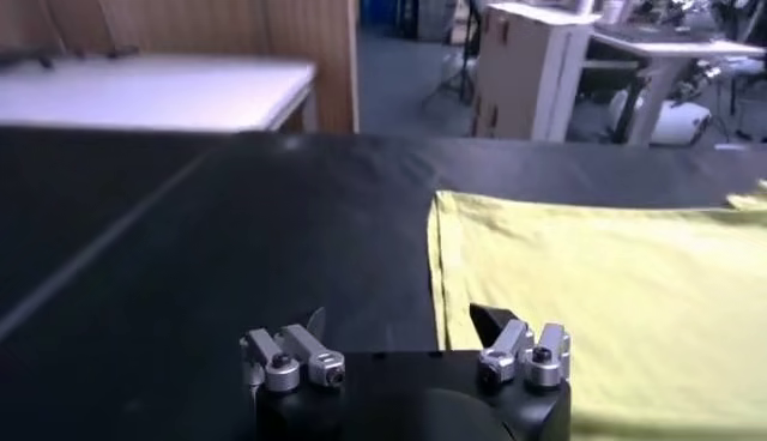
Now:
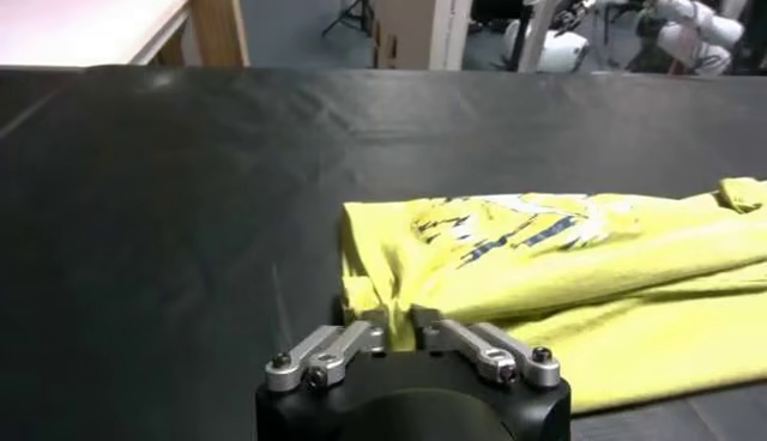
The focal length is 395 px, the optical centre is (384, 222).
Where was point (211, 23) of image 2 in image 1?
[330, 94]
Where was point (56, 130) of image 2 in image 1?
[198, 188]
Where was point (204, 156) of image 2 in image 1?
[325, 223]
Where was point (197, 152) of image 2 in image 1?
[318, 218]
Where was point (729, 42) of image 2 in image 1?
out of view
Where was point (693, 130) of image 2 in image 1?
out of view
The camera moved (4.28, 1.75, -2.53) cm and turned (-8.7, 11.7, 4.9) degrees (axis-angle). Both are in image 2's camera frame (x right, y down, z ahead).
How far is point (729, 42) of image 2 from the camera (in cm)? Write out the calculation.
Match in image 1: out of view, so can't triangulate
Depth by eye ≈ 157.2 cm
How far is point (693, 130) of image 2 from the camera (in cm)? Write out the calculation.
Match in image 1: out of view, so can't triangulate
Depth by eye ≈ 51.9 cm
